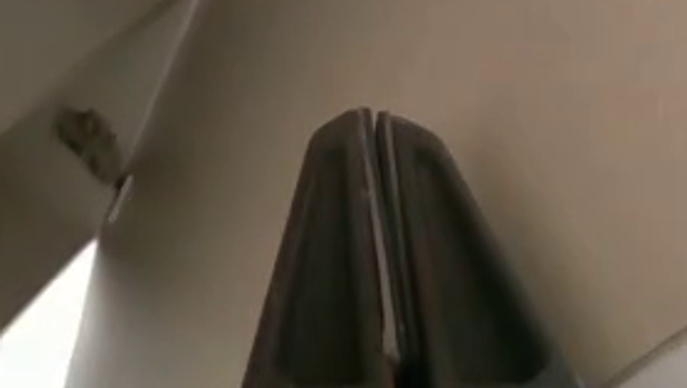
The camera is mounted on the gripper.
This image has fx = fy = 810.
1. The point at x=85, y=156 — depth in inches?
23.0
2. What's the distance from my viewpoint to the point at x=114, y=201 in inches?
23.3
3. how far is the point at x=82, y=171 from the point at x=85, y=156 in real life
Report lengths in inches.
0.8
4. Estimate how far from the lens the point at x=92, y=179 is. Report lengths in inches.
23.7
